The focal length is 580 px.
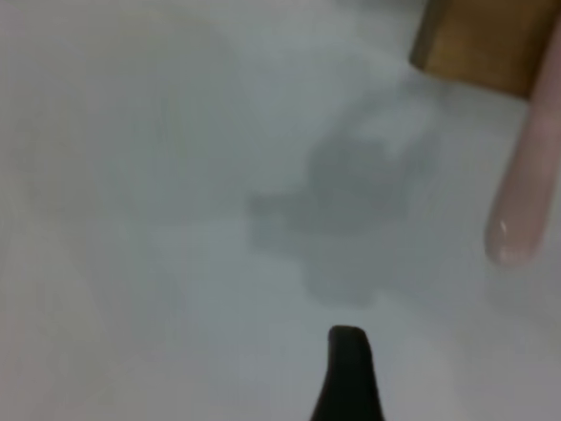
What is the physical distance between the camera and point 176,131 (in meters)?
0.199

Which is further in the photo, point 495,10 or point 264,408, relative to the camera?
point 264,408

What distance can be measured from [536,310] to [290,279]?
8.6cm

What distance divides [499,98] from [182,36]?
0.104 m

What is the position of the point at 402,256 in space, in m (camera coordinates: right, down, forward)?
(0.042, 0.016, 0.204)

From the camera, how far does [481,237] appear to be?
0.655ft

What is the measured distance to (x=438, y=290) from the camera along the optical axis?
207 mm

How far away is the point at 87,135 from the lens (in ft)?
0.661

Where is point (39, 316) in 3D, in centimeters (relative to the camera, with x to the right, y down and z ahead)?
(-9.3, 4.1, 22.3)

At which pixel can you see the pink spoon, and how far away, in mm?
(529, 165), 139 mm

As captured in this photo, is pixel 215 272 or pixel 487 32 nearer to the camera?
pixel 487 32

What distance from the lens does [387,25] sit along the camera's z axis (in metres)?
0.184

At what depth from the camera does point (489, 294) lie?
206mm

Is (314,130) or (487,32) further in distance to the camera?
(314,130)

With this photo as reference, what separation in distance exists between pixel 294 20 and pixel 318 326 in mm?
107

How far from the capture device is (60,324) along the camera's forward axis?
0.731ft

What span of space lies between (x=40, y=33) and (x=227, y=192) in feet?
0.267

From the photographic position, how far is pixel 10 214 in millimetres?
212
